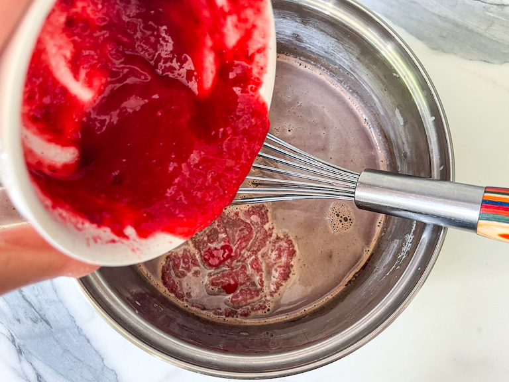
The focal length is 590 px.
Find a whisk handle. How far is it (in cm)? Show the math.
Pixel: (421, 199)
Opposite edges: (356, 186), (508, 226)
Span in pixels = √((508 − 356)² + (226 − 186)²) = 157 px
Physical span ≈ 8.3 cm
Depth = focal length × physical span ÷ span in pixels = 590 × 8.3 ÷ 157 = 31.2 cm
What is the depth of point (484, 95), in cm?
40.8
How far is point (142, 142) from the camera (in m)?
0.308
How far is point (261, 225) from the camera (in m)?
0.412
